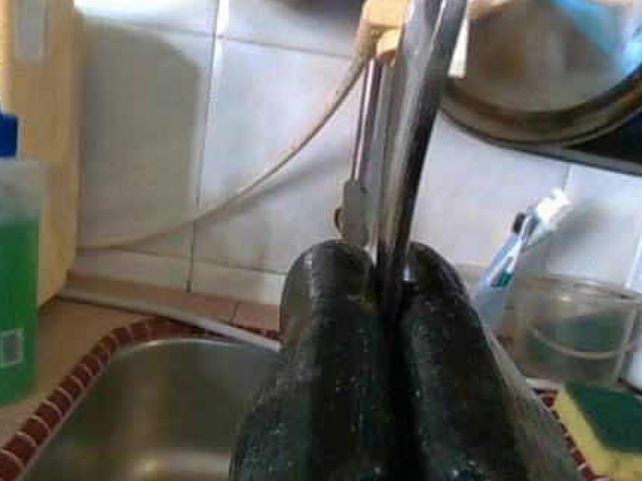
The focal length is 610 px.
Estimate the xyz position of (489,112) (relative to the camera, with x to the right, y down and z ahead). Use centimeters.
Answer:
(15.7, -11.9, 55.2)

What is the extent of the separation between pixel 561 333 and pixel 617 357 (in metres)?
0.064

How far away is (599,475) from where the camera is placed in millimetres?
451

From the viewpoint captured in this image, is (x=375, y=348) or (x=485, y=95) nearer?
(x=375, y=348)

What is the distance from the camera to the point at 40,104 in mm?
479

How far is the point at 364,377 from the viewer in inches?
2.54

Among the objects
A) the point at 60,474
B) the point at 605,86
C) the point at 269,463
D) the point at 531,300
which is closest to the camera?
the point at 269,463

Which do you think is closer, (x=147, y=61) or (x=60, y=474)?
(x=60, y=474)

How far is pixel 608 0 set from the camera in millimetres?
498

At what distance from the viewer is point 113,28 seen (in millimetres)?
595

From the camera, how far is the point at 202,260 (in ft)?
2.154

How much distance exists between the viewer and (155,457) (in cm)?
58.0

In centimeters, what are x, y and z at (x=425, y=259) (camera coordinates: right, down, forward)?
(1.6, 0.3, 8.9)

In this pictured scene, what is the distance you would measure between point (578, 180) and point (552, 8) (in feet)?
0.638

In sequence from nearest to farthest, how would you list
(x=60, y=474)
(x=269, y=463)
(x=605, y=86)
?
(x=269, y=463) < (x=60, y=474) < (x=605, y=86)

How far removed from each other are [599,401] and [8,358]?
0.464m

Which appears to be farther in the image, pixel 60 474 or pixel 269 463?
pixel 60 474

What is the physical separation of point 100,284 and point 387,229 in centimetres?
60.9

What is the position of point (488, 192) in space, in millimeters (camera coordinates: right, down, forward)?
(177, -51, 630)

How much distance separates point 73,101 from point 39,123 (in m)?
0.081

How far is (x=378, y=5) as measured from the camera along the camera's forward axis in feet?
1.308

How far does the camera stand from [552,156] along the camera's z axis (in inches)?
24.35

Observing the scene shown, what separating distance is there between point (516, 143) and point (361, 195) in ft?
0.538
